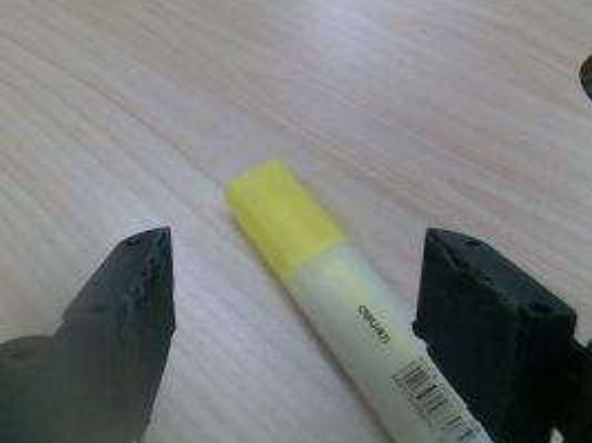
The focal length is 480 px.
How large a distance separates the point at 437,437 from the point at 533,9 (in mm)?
202

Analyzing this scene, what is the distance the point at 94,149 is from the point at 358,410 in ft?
0.462

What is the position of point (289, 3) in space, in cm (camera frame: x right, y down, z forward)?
(-0.4, -10.7, 23.9)

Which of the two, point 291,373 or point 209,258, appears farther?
point 209,258

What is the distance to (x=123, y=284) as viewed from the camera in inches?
3.03

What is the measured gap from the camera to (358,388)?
0.141 m

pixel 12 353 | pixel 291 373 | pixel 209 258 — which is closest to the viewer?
pixel 12 353

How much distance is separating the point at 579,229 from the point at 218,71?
0.154 meters

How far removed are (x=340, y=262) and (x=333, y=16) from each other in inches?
5.53

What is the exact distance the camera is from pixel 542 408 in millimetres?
75

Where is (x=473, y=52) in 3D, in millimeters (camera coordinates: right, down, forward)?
(77, -74, 218)

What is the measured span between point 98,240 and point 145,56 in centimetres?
9.8

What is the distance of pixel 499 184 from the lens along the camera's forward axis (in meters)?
0.180

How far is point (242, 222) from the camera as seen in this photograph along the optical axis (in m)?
0.163

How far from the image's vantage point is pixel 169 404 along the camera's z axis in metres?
0.139

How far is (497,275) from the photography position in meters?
0.082

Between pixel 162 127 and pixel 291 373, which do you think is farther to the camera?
pixel 162 127

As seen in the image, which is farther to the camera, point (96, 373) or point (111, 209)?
point (111, 209)

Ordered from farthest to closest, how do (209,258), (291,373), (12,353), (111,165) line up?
1. (111,165)
2. (209,258)
3. (291,373)
4. (12,353)

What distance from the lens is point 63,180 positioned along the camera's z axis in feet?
0.599

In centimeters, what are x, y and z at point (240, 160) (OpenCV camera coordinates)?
(-2.2, -2.4, 18.7)

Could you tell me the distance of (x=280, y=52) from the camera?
8.67 inches

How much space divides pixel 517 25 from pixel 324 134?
0.356 ft
